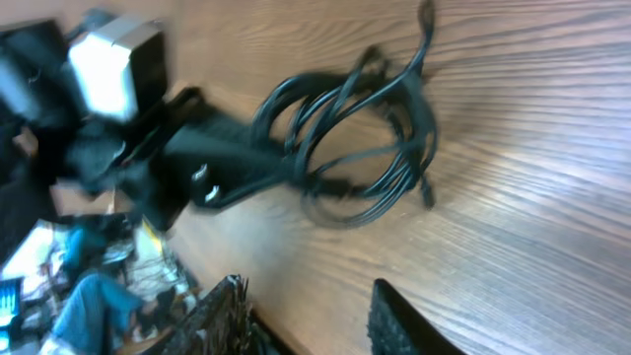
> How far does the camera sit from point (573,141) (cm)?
About 26.1 cm
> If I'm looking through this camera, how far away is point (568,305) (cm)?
About 26.2 cm
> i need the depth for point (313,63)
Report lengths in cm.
About 47.1 cm
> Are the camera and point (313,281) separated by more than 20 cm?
Yes
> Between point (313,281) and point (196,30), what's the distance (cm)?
About 62.5 cm
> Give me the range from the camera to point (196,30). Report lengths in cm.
About 73.9 cm
